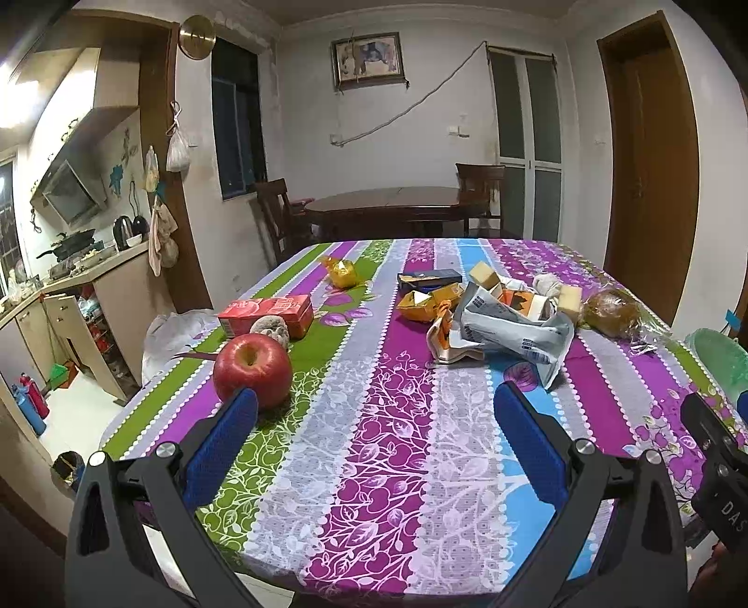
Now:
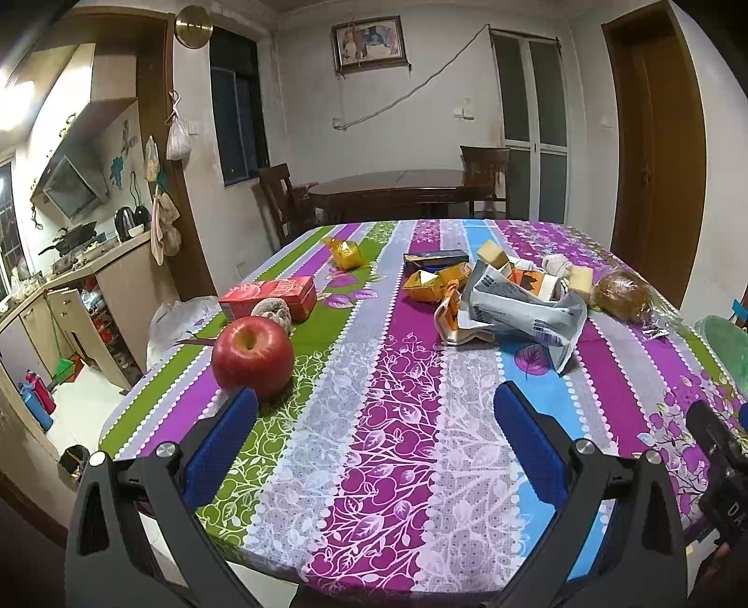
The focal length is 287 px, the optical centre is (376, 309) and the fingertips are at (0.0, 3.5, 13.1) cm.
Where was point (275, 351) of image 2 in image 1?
[274, 367]
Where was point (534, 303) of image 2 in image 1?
[523, 323]
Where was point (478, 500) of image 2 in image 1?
[467, 509]
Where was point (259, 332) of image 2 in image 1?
[259, 349]
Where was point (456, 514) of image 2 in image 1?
[446, 522]
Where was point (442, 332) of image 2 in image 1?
[434, 351]
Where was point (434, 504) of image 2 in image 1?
[425, 513]
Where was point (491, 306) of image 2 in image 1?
[481, 326]
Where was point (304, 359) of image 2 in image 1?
[302, 376]
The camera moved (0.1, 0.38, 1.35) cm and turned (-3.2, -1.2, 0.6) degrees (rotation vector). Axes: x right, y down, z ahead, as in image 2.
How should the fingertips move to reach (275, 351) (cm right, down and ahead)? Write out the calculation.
In image 1: (274, 367)
Lens distortion: small
Corrected for the turn = (274, 367) rotated by (3.2, 1.2, -0.6) degrees = (282, 351)
Disparity in x = 282 − 275 = 7 px, too small to triangulate
Depth by eye ≈ 23.0 cm
Right of the camera ≈ -8.5 cm
Down from the camera ≈ 3.6 cm
Offset = (right, down, depth) − fingertips = (-8.5, 3.6, 23.0) − (0.0, 3.5, 13.1) = (-8.5, 0.1, 9.9) cm
Is that point where the fingertips would close? no
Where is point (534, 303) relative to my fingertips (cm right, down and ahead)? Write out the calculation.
In image 1: (523, 323)
Lens distortion: too large to triangulate
Depth by eye ≈ 26.7 cm
Right of the camera ≈ 16.5 cm
Down from the camera ≈ -0.6 cm
Offset = (right, down, depth) − fingertips = (16.5, -0.6, 26.7) − (0.0, 3.5, 13.1) = (16.5, -4.1, 13.6) cm
Is that point where the fingertips would close? no
